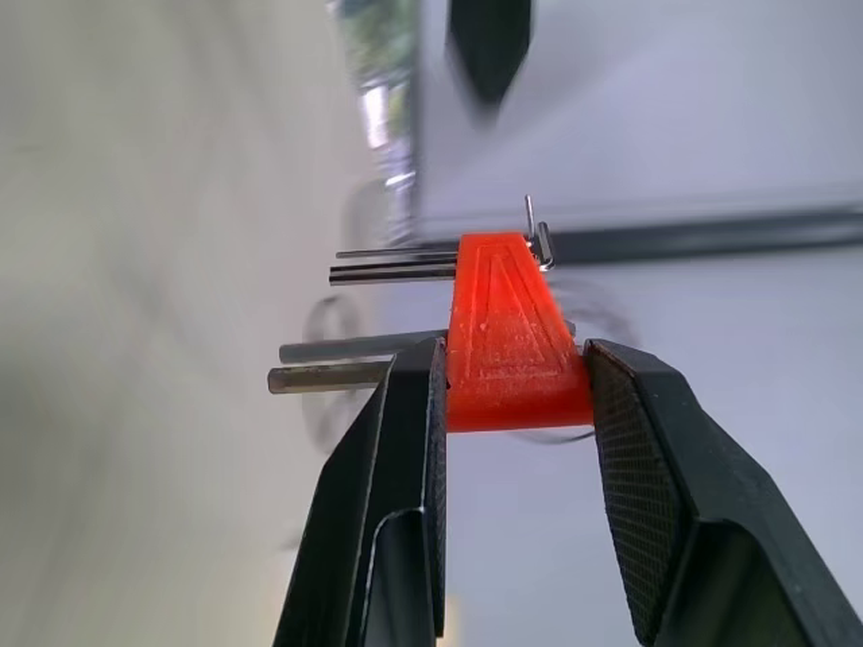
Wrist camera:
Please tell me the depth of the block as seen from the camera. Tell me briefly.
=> Seen from the camera, the block lies at a depth of 11cm.
